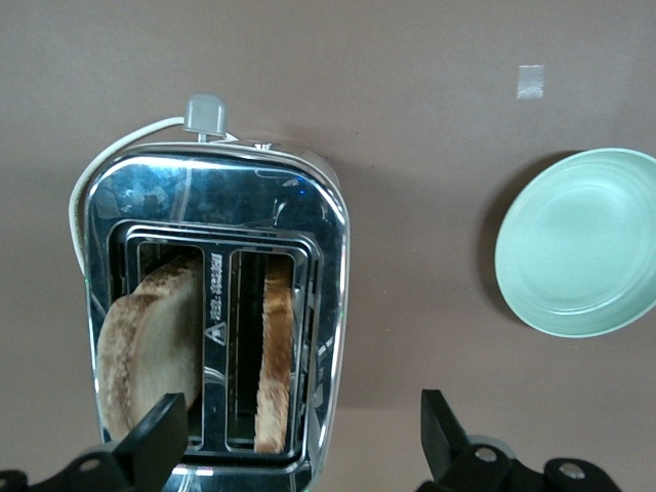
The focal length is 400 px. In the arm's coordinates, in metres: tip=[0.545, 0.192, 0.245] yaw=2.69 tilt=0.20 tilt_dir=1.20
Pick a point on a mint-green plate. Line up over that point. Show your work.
Mint-green plate: pixel (584, 247)
Going straight down, the gripper lands at: (311, 320)
Error right in the image ≈ 0.281 m
Error up in the image ≈ -0.013 m (measured parallel to the ground, though from here the point appears above the landing spot)
Image right, in the arm's axes = (cos(yaw), sin(yaw)) = (cos(2.69), sin(2.69)) = (-0.900, 0.436)
Image up, in the arm's axes = (-sin(yaw), cos(yaw)) = (-0.436, -0.900)
Move = error right × image right + error up × image up = 0.281 × (-0.900, 0.436) + (-0.013) × (-0.436, -0.900) = (-0.247, 0.134) m
New position = tip + move = (0.545, 0.192) + (-0.247, 0.134) = (0.298, 0.326) m
Distance to move = √((-0.247)² + 0.134²) = 0.281 m
Lined up to begin with (within 0.02 m)? 0.281 ≥ 0.02, so no
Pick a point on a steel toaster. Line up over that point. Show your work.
Steel toaster: pixel (328, 257)
Going straight down, the gripper lands at: (311, 320)
Error right in the image ≈ 0.011 m
Error up in the image ≈ 0.039 m
Image right, in the arm's axes = (cos(yaw), sin(yaw)) = (cos(2.69), sin(2.69)) = (-0.900, 0.436)
Image up, in the arm's axes = (-sin(yaw), cos(yaw)) = (-0.436, -0.900)
Move = error right × image right + error up × image up = 0.011 × (-0.900, 0.436) + 0.039 × (-0.436, -0.900) = (-0.027, -0.030) m
New position = tip + move = (0.545, 0.192) + (-0.027, -0.030) = (0.518, 0.162) m
Distance to move = √((-0.027)² + (-0.030)²) = 0.040 m
Lined up to begin with (within 0.02 m)? 0.040 ≥ 0.02, so no
